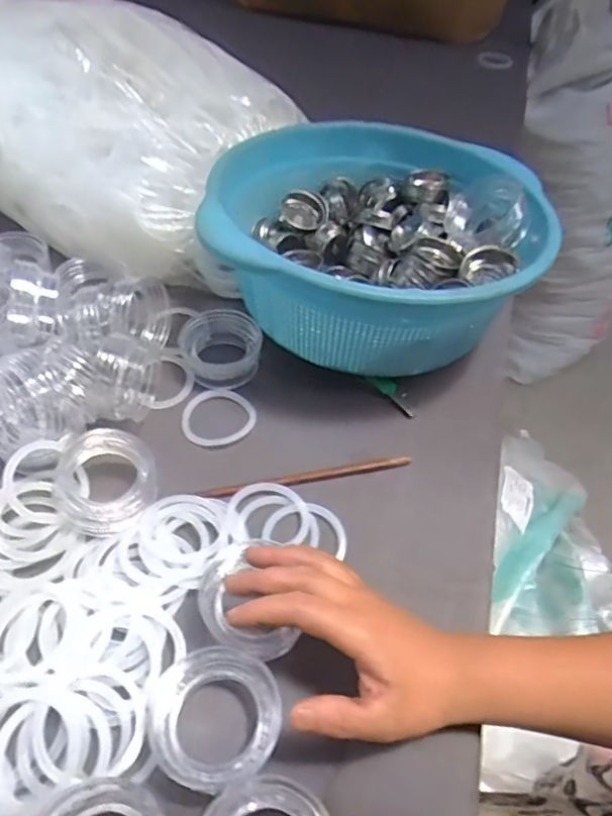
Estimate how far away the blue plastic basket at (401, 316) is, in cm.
52.3
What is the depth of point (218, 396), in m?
0.47
